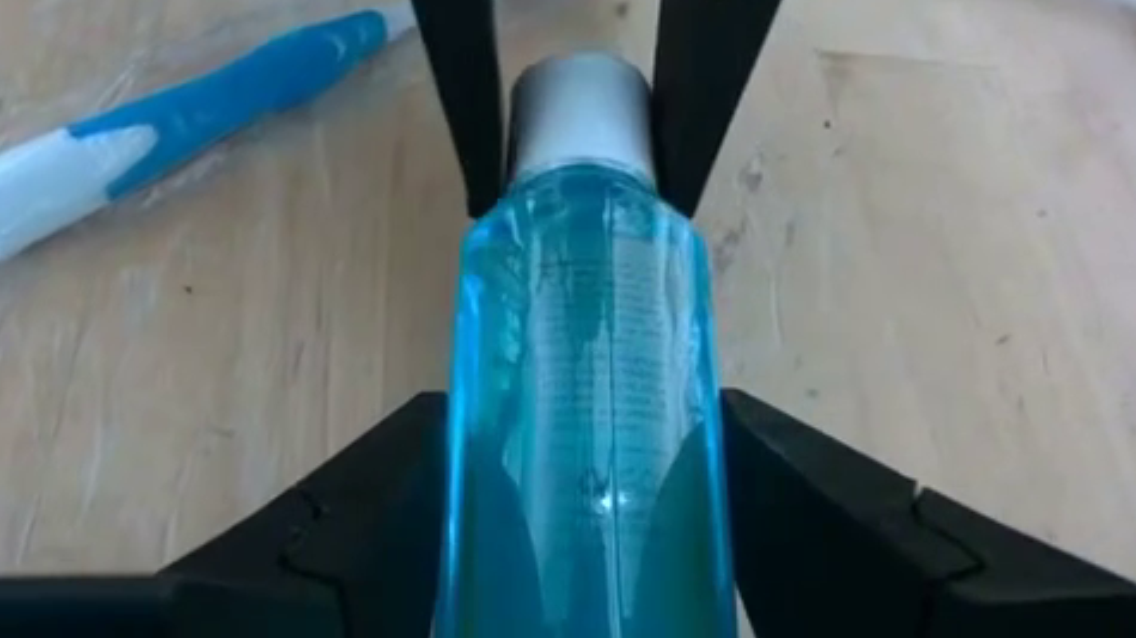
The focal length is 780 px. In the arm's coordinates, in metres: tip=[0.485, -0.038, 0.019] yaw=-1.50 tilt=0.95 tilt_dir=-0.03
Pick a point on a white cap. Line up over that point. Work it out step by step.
White cap: at (579, 94)
Going straight down, the gripper lands at: (576, 418)
Error right in the picture ≈ -0.002 m
Error up in the picture ≈ 0.039 m
Picture right, in the arm's axes = (cos(yaw), sin(yaw)) = (cos(-1.50), sin(-1.50)) = (0.071, -0.997)
Picture up, in the arm's axes = (-sin(yaw), cos(yaw)) = (0.997, 0.071)
Move = error right × picture right + error up × picture up = -0.002 × (0.071, -0.997) + 0.039 × (0.997, 0.071) = (0.039, 0.005) m
Target = tip + move = (0.485, -0.038) + (0.039, 0.005) = (0.524, -0.033) m
Distance to move = √(0.039² + 0.005²) = 0.039 m
Already lined up (within 0.02 m)? 0.039 ≥ 0.02, so no
